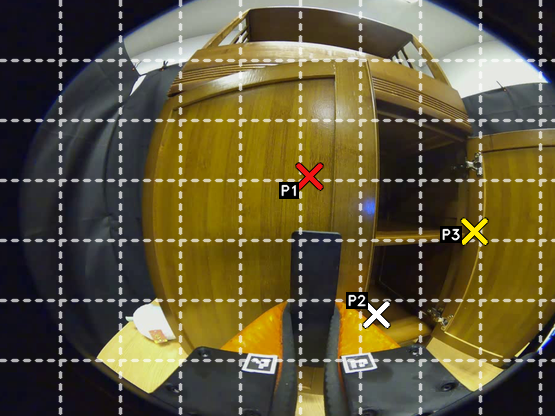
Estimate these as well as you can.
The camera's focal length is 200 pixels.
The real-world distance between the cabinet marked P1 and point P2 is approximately nineteen inches.
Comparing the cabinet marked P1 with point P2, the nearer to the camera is the cabinet marked P1.
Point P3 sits eight inches from the camera.
